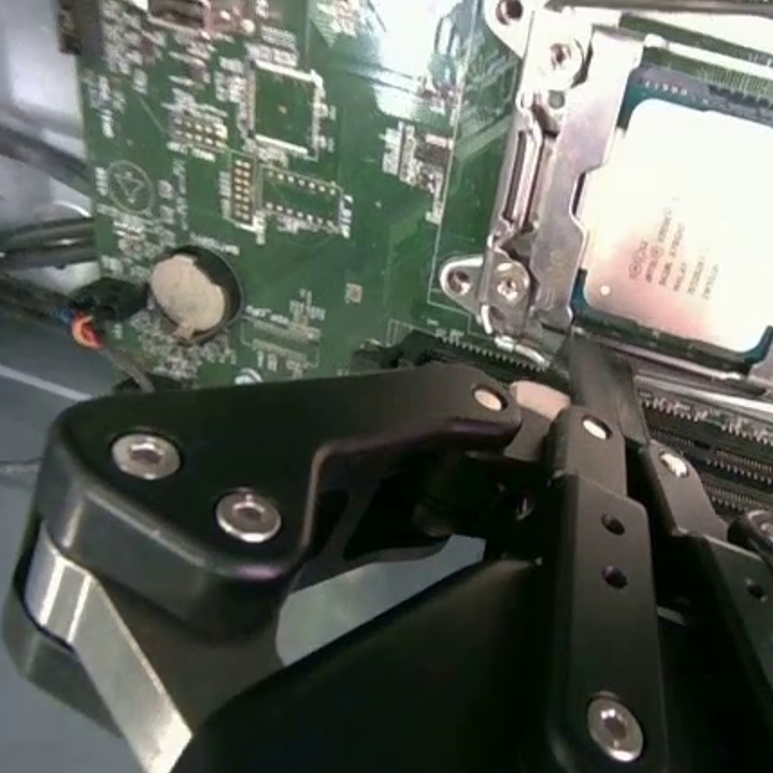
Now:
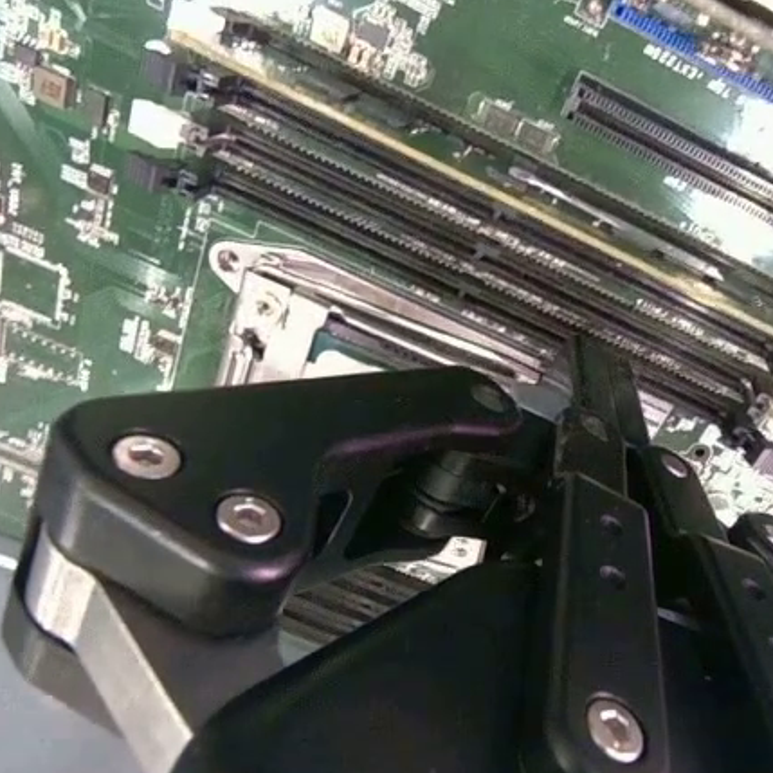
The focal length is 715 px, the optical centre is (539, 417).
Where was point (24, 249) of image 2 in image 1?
[276, 60]
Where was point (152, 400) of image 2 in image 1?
on the gripper
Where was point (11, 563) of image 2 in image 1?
hidden
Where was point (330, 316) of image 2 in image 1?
[644, 51]
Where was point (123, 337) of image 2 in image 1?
[386, 155]
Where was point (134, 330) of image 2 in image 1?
[398, 142]
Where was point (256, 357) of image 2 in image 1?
[548, 138]
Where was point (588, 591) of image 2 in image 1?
on the gripper
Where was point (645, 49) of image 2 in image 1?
out of view
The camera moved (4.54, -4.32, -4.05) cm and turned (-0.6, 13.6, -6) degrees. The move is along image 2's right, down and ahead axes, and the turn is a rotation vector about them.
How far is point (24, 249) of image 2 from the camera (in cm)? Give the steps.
In image 1: (276, 60)
Lens distortion: too large to triangulate
Depth ≈ 17.3 cm
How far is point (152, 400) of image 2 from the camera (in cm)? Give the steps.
In image 1: it moves with the camera, so can't triangulate
Depth ≈ 7.8 cm
